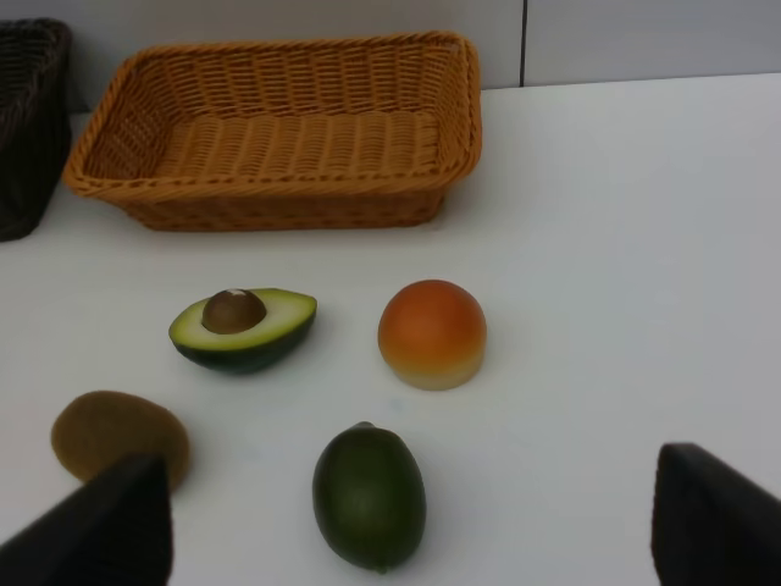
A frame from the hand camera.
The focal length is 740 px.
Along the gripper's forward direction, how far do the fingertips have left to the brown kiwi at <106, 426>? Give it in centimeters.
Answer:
24.6 centimeters
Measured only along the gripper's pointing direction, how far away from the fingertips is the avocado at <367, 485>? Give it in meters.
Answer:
0.192 meters
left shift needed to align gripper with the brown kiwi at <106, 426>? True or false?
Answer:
True
